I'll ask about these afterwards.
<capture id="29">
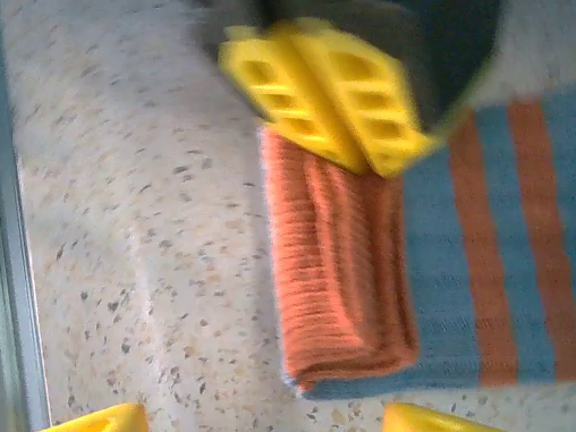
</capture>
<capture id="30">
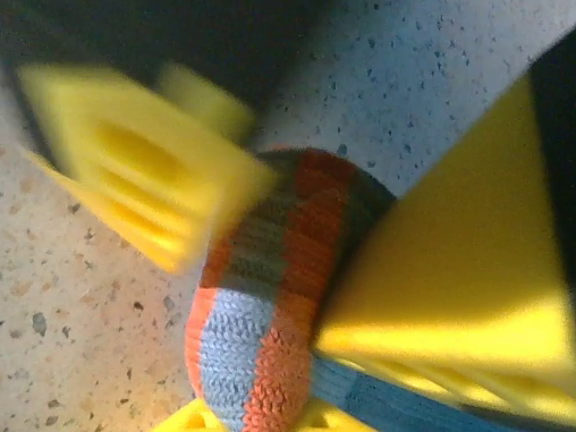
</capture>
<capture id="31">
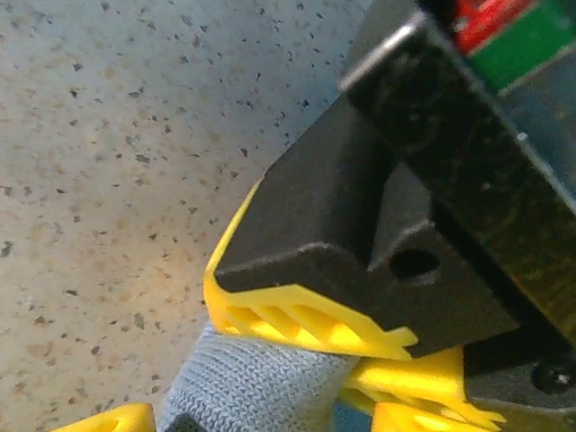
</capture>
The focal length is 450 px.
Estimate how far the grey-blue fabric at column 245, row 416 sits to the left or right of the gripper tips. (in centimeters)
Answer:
Left 0.4 cm.
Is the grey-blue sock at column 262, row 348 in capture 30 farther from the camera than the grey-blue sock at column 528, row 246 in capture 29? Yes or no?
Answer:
No.
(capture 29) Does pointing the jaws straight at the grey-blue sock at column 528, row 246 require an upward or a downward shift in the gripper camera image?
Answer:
Up.
